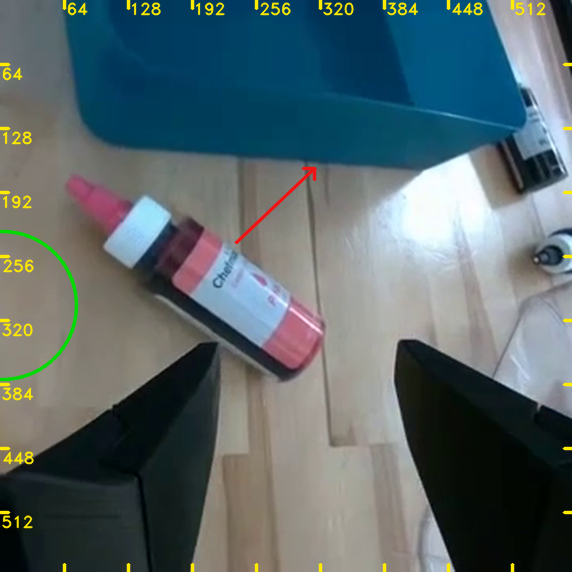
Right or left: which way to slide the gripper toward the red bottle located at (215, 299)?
left
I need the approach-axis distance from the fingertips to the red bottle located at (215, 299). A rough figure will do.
0.09 m
